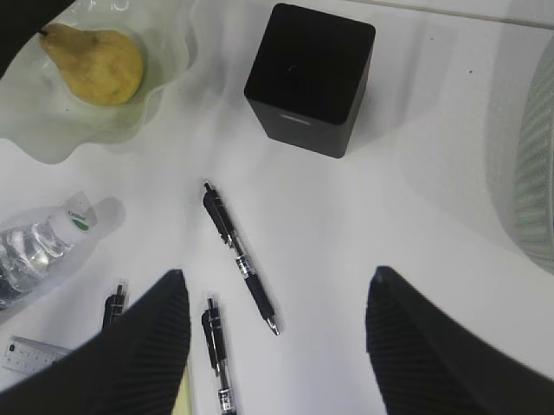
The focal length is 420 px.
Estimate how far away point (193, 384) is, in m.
0.371
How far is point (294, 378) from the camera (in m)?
0.359
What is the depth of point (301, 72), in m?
0.297
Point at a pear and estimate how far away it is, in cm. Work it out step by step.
Location: (99, 62)
Edge pixels: (85, 100), (94, 30)
Span in the image = sqrt((94 - 85)^2 + (100 - 30)^2) = 71 px
Real span: about 6.2 cm
Distance from the camera = focal length * real span / span in the image = 420 * 6.2 / 71 = 36.7 cm
